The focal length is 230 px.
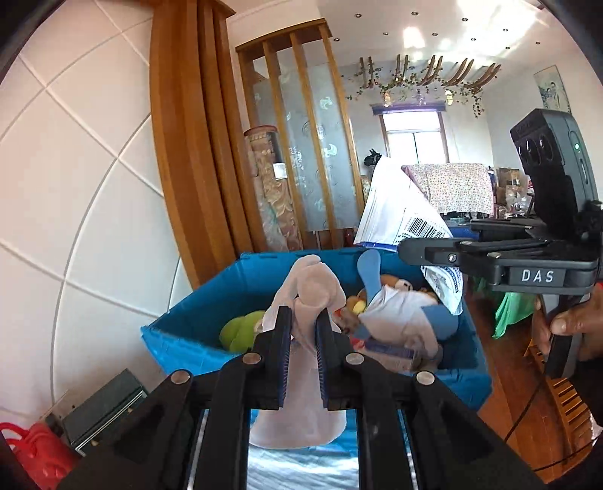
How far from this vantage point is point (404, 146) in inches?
139.75

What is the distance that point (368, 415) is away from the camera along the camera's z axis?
0.167ft

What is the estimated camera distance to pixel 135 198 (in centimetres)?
61.2

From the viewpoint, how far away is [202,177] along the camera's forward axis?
750mm

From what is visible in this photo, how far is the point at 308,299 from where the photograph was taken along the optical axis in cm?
11.8

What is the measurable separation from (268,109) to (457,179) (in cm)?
293.1

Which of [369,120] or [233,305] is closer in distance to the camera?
[233,305]

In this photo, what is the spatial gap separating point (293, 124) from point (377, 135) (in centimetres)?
278.4

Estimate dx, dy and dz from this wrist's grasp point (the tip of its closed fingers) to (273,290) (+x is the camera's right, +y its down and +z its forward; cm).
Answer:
(-7.7, 6.8, 54.2)

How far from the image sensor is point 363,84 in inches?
106.45

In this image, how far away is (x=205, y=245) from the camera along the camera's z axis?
2.650 feet

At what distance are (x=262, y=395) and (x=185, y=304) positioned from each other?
1.605ft

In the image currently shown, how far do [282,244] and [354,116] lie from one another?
3.286 meters

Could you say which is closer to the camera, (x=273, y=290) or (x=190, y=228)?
(x=273, y=290)

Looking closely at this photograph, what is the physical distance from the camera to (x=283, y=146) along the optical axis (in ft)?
4.509

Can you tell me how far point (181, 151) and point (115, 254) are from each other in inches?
16.38

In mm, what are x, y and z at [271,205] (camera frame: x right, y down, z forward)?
(-156, -271, 1254)

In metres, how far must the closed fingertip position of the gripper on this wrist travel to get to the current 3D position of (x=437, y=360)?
0.282

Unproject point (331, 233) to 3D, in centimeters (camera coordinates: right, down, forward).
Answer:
(20.9, -14.1, 152.6)

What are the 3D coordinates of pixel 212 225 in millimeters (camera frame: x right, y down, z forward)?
(-323, -110, 810)

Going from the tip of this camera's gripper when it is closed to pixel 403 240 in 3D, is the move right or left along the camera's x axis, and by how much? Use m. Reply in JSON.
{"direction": "right", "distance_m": 0.068}

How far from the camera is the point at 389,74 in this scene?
2362 mm

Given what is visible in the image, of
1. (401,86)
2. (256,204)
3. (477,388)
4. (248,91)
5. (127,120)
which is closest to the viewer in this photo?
(477,388)

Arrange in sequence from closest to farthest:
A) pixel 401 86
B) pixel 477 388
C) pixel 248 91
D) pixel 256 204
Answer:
pixel 477 388, pixel 256 204, pixel 248 91, pixel 401 86

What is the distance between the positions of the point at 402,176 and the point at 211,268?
2.661 ft

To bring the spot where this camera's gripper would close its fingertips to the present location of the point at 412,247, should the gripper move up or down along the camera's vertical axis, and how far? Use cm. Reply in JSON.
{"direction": "up", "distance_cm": 4.0}

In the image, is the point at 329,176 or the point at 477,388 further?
the point at 329,176
